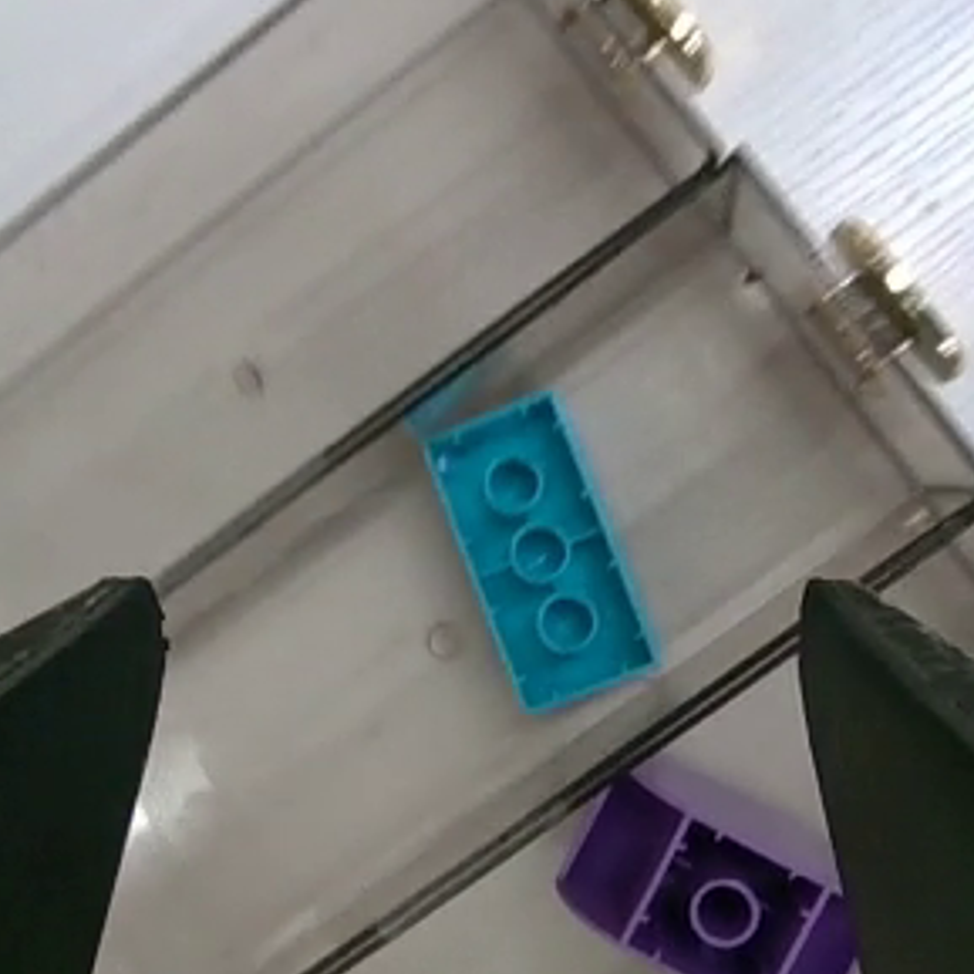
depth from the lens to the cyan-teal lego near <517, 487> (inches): 11.4
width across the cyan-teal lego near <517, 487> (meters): 0.032
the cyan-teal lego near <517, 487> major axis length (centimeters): 6.3
